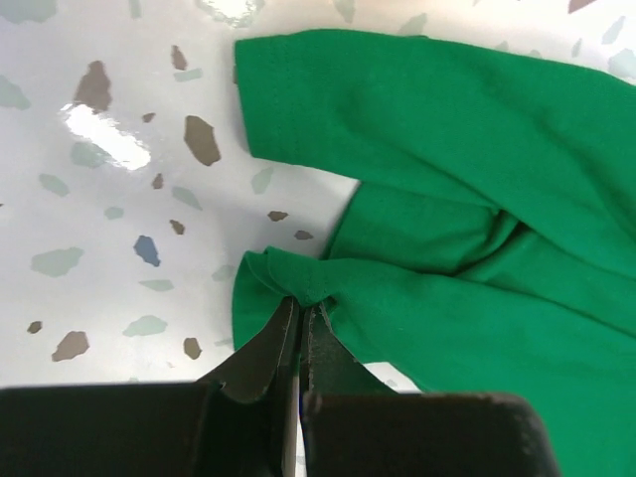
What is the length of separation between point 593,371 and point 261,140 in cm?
27.4

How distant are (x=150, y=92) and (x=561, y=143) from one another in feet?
0.590

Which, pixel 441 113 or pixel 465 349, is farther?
pixel 465 349

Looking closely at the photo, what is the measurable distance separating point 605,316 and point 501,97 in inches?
6.71

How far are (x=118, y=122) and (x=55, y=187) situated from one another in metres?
0.038

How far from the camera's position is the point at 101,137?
0.501 feet

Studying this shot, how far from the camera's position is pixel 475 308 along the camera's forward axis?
20.8cm

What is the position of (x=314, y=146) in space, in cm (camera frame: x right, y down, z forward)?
(-0.4, -4.1, 16.5)

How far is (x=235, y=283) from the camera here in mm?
188

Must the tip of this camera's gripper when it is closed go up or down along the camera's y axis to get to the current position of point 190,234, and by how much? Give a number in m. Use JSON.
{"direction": "up", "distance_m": 0.028}

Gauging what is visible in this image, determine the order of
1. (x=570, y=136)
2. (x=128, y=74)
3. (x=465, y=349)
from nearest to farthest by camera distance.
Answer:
1. (x=128, y=74)
2. (x=570, y=136)
3. (x=465, y=349)

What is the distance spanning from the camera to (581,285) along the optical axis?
230mm

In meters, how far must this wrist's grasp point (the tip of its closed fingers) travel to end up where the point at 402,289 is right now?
0.064

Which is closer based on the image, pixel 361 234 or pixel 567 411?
pixel 361 234

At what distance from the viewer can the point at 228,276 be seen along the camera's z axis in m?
0.188

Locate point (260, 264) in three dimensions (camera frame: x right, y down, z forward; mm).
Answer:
(-29, 10, 174)

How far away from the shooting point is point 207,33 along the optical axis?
14.7 centimetres

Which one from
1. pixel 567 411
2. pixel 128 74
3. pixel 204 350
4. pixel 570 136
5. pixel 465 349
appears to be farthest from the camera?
pixel 567 411

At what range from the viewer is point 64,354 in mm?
185

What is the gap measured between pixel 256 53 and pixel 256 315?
115 millimetres

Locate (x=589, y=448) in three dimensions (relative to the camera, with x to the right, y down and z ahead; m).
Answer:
(0.219, 0.171, 0.316)

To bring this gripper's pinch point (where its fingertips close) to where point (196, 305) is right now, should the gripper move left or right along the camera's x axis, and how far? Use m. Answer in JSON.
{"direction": "left", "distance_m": 0.055}

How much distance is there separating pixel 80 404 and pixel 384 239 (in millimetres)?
171

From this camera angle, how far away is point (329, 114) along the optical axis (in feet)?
0.523

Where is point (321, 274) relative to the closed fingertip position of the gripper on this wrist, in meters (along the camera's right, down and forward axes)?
(0.007, -0.010, 0.024)

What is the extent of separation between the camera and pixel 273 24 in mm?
151
